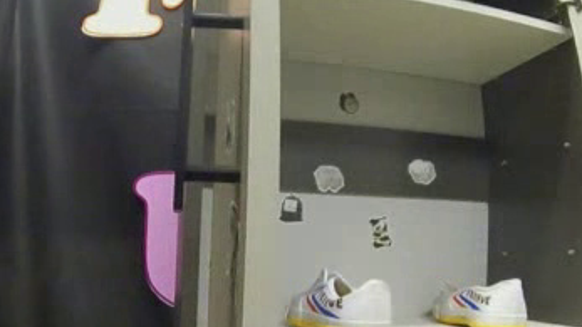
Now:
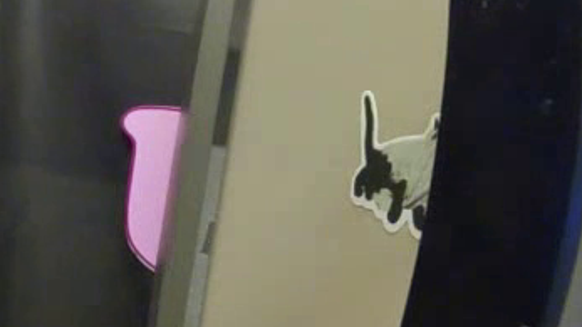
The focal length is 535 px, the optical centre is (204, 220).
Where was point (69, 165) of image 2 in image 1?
[92, 229]
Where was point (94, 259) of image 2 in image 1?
[119, 308]
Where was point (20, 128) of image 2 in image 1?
[52, 197]
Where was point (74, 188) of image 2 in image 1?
[98, 249]
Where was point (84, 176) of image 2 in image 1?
[105, 238]
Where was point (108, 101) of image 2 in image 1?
[121, 169]
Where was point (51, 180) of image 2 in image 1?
[81, 238]
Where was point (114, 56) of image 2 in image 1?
[122, 129]
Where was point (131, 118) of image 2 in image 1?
[141, 183]
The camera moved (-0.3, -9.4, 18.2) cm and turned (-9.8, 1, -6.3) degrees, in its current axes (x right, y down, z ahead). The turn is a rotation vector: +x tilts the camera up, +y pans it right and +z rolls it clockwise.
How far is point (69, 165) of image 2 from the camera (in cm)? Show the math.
Match in image 1: (92, 229)
Lens distortion: too large to triangulate
Estimated depth ≈ 88.0 cm
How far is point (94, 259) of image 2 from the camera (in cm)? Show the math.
Match in image 1: (119, 308)
Lens distortion: too large to triangulate
Estimated depth ≈ 90.8 cm
